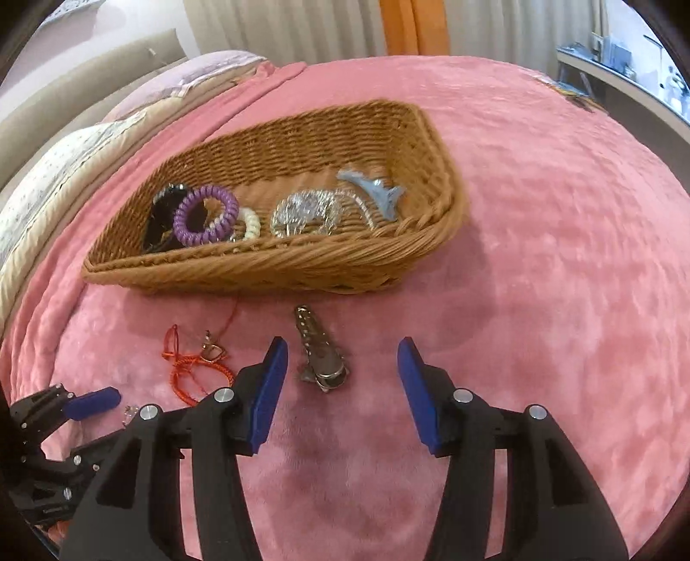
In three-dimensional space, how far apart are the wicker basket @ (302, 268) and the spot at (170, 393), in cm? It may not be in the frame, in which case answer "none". 12.5cm
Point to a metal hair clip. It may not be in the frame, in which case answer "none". (317, 350)
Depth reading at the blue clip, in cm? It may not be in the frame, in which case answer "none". 16.8cm
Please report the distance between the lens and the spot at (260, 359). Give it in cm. 13.8cm
